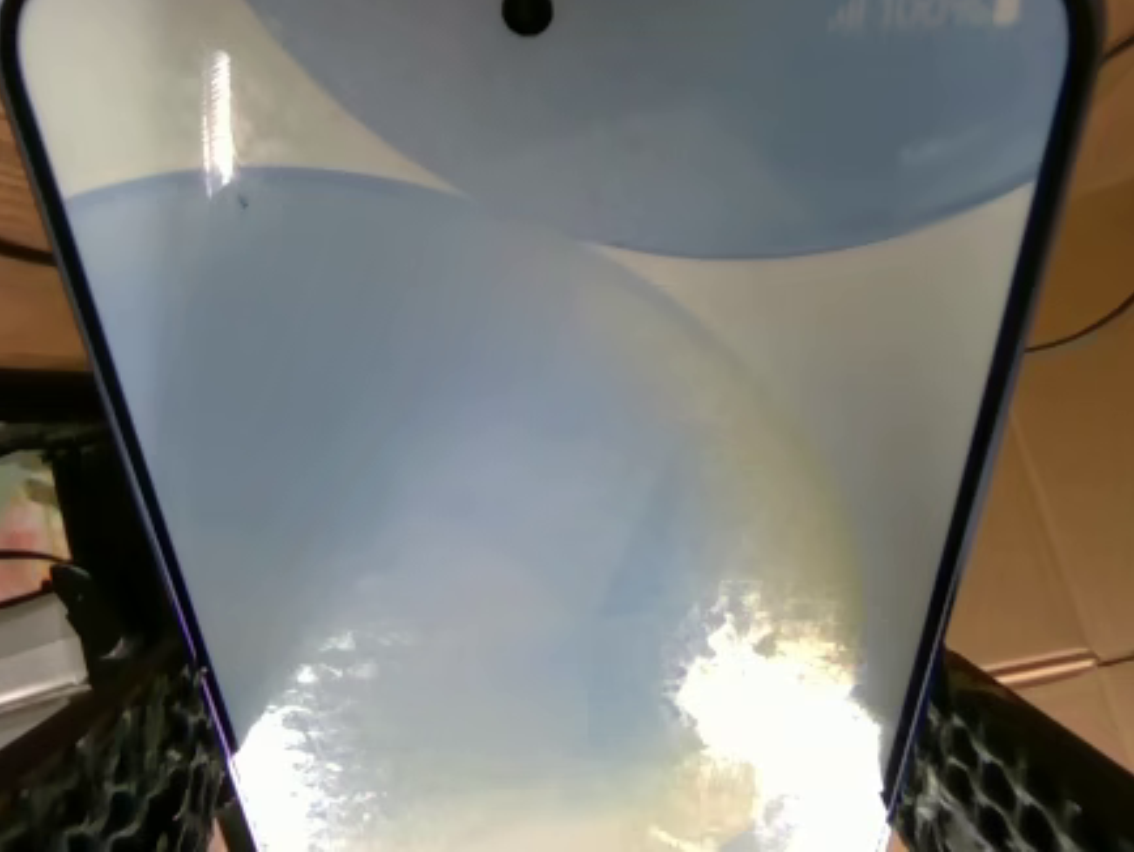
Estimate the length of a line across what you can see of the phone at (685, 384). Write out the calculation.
True span: about 7.8 cm
Edge pixels: (100, 384), (1009, 384)
Apparent span = 1009 - 100 = 909 px
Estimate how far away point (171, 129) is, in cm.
6.2
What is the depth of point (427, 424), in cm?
7.5
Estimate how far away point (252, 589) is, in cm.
8.4
